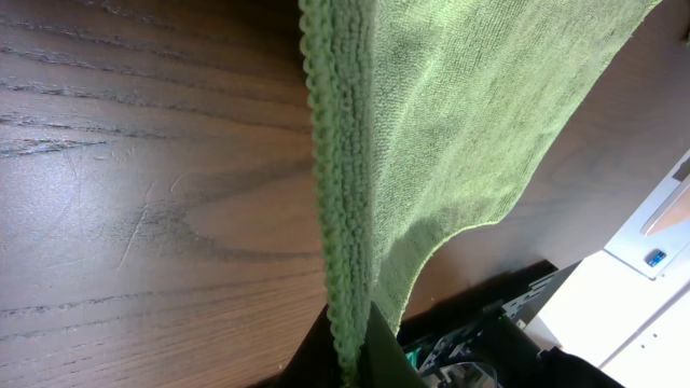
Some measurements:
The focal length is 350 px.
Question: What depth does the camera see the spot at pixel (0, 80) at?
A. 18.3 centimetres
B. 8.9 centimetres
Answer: B

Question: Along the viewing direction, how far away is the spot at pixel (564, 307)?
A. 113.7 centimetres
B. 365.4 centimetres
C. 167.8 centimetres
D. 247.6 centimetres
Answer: B

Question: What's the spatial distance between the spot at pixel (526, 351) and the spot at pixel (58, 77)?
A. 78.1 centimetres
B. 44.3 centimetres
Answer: B

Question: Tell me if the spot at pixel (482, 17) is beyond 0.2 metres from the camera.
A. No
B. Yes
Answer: A

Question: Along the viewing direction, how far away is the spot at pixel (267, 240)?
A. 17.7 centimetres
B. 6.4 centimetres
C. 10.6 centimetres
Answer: A

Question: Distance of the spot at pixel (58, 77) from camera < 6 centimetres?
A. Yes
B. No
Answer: B

